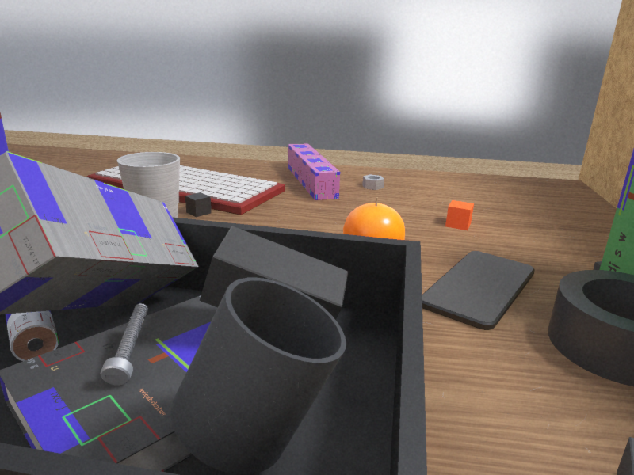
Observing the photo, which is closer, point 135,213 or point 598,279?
point 135,213

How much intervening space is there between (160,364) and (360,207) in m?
0.30

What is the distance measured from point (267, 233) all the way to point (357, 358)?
143 millimetres

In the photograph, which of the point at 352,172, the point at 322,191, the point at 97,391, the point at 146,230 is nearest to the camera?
the point at 97,391

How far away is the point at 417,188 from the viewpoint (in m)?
0.87

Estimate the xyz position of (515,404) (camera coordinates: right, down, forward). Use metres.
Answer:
(0.148, 0.125, 0.374)

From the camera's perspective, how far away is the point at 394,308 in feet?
1.57

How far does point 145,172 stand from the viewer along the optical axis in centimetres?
56.5

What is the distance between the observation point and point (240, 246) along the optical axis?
0.38 m

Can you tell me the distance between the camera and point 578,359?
0.42 metres

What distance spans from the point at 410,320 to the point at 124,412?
19.2cm

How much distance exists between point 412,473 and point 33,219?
9.57 inches

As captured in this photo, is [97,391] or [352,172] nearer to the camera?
[97,391]

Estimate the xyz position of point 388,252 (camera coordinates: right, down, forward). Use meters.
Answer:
(0.065, 0.013, 0.458)

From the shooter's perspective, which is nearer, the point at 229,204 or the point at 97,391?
the point at 97,391

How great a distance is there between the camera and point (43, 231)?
0.29m

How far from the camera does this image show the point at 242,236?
38.7cm

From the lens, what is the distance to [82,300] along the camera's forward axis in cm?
38.1

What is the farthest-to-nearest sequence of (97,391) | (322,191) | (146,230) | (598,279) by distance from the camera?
(322,191) > (598,279) > (146,230) > (97,391)

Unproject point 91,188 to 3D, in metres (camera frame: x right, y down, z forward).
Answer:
(-0.164, -0.036, 0.367)

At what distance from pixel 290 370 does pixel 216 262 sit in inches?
5.26

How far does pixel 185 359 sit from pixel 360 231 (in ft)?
0.85

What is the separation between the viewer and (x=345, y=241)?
1.515 ft
